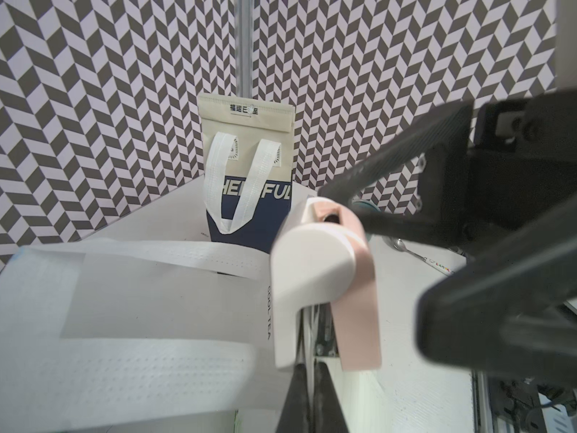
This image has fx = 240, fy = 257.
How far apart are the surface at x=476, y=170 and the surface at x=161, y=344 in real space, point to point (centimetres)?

~16.4 centimetres

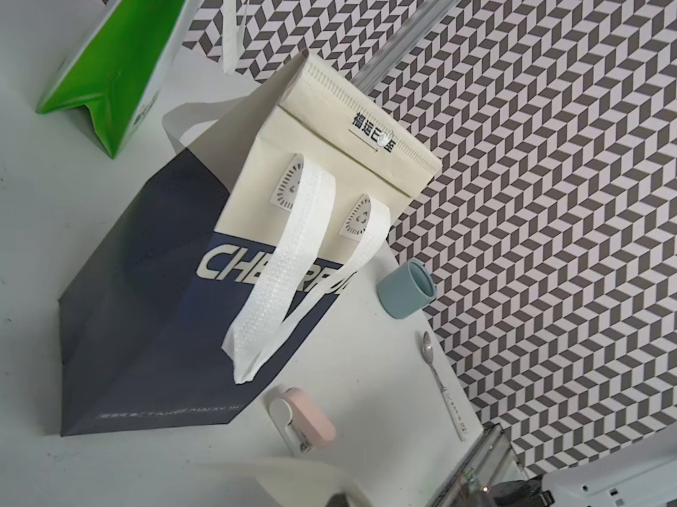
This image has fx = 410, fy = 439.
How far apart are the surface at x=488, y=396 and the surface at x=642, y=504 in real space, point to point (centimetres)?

~39.4 centimetres

